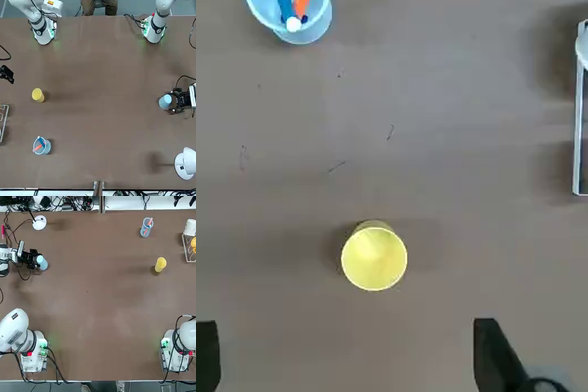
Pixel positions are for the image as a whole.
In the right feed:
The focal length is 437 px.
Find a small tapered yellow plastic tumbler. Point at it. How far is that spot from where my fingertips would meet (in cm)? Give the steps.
Where the fingertips would meet: at (349, 321), depth ~ 15.6 cm
Small tapered yellow plastic tumbler: at (375, 256), depth ~ 53.0 cm
Forward = object depth - fingertip depth = 53.0 - 15.6 = 37.4 cm
Right of the fingertips ~ 1.0 cm
Down from the fingertips ~ 5.2 cm
Straight-line distance = sqrt(forward**2 + right**2 + down**2) = sqrt(37.4**2 + 1.0**2 + 5.2**2) = 37.8 cm
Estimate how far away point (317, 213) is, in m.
0.58
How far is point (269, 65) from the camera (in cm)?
55.6
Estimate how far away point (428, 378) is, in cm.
60.9
